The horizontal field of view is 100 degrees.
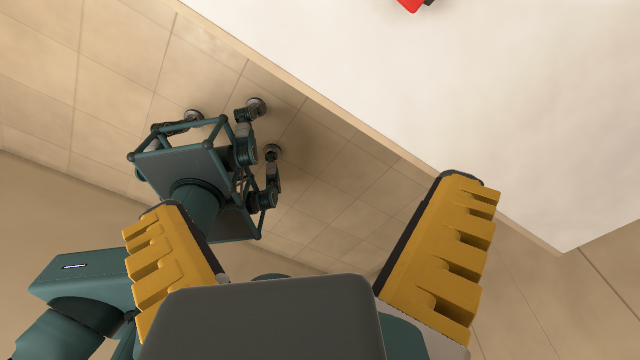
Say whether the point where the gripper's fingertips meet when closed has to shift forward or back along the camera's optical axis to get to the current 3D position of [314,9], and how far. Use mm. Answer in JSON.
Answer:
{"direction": "forward", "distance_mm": 255}

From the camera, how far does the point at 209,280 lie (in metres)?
0.086

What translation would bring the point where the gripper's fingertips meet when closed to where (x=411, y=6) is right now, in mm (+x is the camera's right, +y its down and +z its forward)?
(118, -230, 206)

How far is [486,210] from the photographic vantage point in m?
0.095

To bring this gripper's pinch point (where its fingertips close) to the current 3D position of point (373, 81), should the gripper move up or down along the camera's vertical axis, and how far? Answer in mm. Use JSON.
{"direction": "up", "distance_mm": 178}

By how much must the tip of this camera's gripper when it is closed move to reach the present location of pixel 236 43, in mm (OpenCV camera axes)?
(-124, -224, 285)

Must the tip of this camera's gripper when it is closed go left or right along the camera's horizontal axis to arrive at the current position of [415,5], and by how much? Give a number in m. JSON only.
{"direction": "right", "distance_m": 0.123}

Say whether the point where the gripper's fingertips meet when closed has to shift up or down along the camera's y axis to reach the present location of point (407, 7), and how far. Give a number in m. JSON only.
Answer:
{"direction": "up", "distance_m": 0.230}

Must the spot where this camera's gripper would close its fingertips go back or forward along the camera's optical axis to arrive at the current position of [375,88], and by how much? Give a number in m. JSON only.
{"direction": "forward", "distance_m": 0.328}

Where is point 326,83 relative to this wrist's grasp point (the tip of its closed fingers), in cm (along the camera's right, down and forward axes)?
(1.5, -17.6, 32.3)

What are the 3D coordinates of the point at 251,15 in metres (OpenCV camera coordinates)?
(-0.099, -0.238, 0.390)

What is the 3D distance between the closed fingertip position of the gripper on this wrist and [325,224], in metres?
1.721

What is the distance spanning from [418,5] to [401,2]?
0.022 metres

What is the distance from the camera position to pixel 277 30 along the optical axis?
402 mm

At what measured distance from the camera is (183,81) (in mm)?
1207

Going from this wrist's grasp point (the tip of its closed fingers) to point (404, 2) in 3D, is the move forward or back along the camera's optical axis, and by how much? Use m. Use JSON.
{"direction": "forward", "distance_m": 0.204}

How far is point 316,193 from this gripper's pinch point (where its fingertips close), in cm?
151.4

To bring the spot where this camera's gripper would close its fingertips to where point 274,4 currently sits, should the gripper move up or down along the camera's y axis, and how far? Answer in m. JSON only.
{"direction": "up", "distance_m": 0.262}
